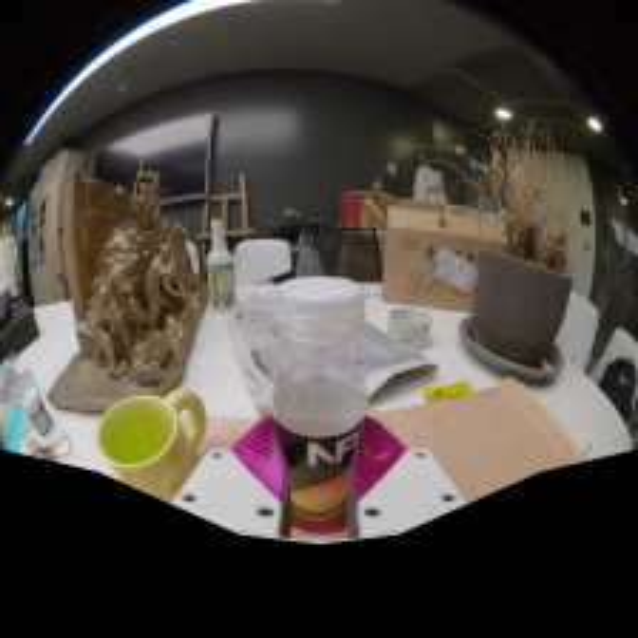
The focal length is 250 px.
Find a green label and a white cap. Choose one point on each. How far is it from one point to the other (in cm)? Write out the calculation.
Green label: at (223, 291), depth ≈ 56.7 cm
White cap: at (309, 309), depth ≈ 8.5 cm
Gap across the image ≈ 23.7 cm
Depth gap = 56.7 - 8.5 = 48.2 cm
Distance = √(gap across the image² + depth gap²) = √(23.7² + 48.2²) = 53.7 cm
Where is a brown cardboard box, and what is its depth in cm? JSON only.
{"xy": [414, 237], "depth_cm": 60.2}
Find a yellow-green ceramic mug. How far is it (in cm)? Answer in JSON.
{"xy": [143, 440], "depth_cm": 16.0}
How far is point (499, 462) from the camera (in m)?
0.186
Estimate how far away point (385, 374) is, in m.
0.314
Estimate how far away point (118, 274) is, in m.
0.259
